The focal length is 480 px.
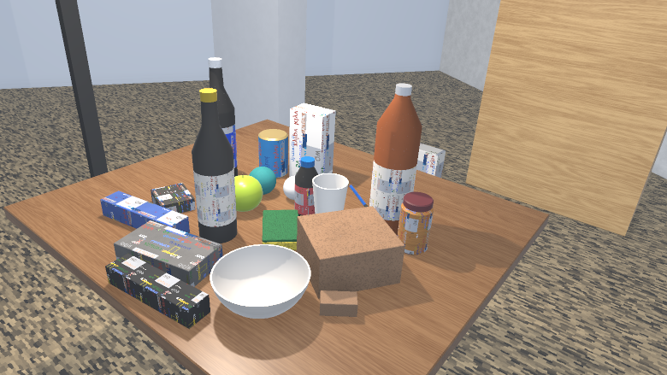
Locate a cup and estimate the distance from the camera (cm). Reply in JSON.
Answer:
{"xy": [329, 196], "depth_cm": 95.0}

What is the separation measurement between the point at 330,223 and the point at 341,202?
0.10 m

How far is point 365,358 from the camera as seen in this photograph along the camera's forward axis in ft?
2.32

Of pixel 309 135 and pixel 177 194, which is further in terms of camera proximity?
pixel 309 135

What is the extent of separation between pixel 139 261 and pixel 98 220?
0.24 metres

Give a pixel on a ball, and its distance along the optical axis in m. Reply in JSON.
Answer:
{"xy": [264, 178], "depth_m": 1.095}

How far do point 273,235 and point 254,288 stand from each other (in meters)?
0.14

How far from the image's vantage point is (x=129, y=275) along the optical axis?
2.596ft

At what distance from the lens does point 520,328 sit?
5.506 ft

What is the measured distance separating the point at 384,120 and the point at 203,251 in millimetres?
412

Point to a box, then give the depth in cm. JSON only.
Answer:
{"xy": [311, 137], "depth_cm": 114.0}

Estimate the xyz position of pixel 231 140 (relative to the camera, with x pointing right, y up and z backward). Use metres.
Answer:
(-0.242, 0.111, -1.125)

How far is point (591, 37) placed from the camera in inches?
80.61

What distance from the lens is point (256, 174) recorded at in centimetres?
109.8

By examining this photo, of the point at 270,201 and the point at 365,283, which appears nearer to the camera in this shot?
the point at 365,283

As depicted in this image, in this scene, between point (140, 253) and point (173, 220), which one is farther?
point (173, 220)

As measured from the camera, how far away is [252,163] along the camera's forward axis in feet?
4.22

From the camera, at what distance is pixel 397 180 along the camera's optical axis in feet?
3.08

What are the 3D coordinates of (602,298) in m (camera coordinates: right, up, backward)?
(1.030, -0.426, -1.843)

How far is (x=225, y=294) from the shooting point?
0.79 meters
